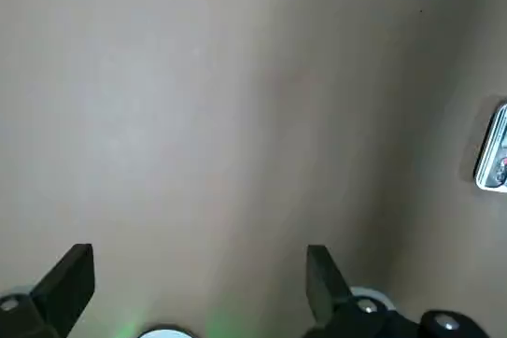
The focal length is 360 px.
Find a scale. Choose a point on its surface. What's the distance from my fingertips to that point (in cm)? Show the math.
Where the fingertips would meet: at (202, 250), depth ~ 15.6 cm
Scale: at (502, 147), depth ~ 58.3 cm
Forward = object depth - fingertip depth = 58.3 - 15.6 = 42.7 cm
Right of the fingertips ~ 46.4 cm
Down from the fingertips ~ -2.6 cm
Distance = sqrt(forward**2 + right**2 + down**2) = sqrt(42.7**2 + 46.4**2 + (-2.6)**2) = 63.1 cm
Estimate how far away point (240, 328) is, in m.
0.69
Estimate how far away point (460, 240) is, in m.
0.65
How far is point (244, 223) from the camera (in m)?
0.63
